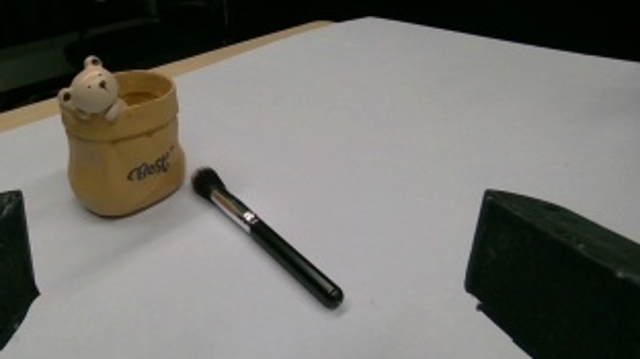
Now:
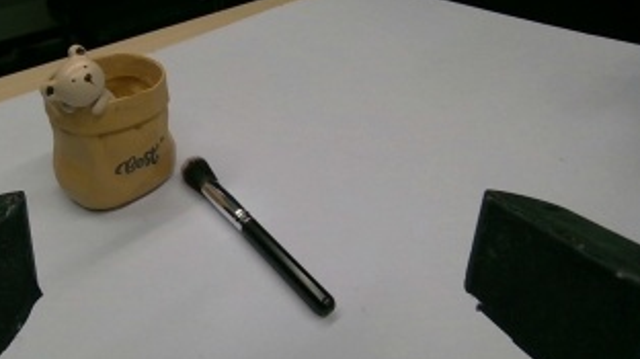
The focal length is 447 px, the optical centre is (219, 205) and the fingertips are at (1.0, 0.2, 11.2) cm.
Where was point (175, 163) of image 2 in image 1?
[185, 172]
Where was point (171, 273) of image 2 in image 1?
[180, 272]
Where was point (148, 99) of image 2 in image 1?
[159, 108]
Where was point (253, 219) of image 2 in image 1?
[260, 220]
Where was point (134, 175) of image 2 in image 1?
[145, 181]
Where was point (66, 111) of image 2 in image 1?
[81, 118]
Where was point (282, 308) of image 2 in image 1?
[291, 303]
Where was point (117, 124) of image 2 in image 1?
[130, 130]
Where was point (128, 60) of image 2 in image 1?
[140, 77]
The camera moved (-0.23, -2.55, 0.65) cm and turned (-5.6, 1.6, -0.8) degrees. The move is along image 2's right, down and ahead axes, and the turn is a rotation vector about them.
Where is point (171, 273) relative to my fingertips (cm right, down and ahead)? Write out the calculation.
Match in image 1: (180, 272)
Lens distortion: small
Corrected for the turn = (180, 272) rotated by (5.6, -1.6, 0.8) degrees = (167, 227)
Shift in y = 227 - 273 = -46 px
Pixels from centre = 227 - 205 = 22 px
Depth = (focal length * move down - pixels from centre * move ahead) / shift = (447 * (-2.55) - 22 * 0.65) / (-46) = (-1139.85 - 14.3) / (-46) = -1154.15 / (-46) = 25.1 cm
Right of the camera = (x - centre x) * depth / focal length = (171 - 219) * 25.1 / 447 = -2.7 cm
Down from the camera = (y - centre y) * depth / focal length = (273 - 205) * 25.1 / 447 = 3.8 cm
Offset = (right, down, depth) - fingertips = (-2.7, 3.8, 25.1) - (1.0, 0.2, 11.2) = (-3.7, 3.6, 13.9) cm
Would closing now pinch that exact spot? no
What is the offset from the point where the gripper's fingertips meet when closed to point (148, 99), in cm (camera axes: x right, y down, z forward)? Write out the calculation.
Match in image 1: (159, 108)
Lens distortion: small
Corrected for the turn = (159, 108) rotated by (5.6, -1.6, 0.8) degrees = (146, 60)
Shift in y = 60 - 99 = -39 px
Pixels from centre = 60 - 205 = -145 px
Depth = (focal length * move down - pixels from centre * move ahead) / shift = (447 * (-2.55) - (-145) * 0.65) / (-39) = (-1139.85 - (-94.25)) / (-39) = -1045.6 / (-39) = 26.8 cm
Right of the camera = (x - centre x) * depth / focal length = (148 - 219) * 26.8 / 447 = -4.3 cm
Down from the camera = (y - centre y) * depth / focal length = (99 - 205) * 26.8 / 447 = -6.4 cm
Offset = (right, down, depth) - fingertips = (-4.3, -6.4, 26.8) - (1.0, 0.2, 11.2) = (-5.3, -6.6, 15.6) cm
Would closing now pinch that exact spot? no
